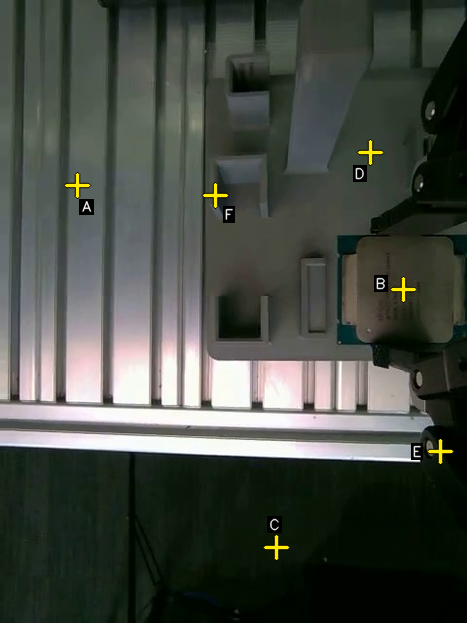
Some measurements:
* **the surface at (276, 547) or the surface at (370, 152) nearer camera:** The surface at (370, 152).
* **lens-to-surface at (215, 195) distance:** 26 cm.
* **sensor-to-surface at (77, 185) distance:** 31 cm.
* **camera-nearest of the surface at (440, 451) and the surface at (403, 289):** The surface at (440, 451).
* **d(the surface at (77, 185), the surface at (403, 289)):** 27 cm.
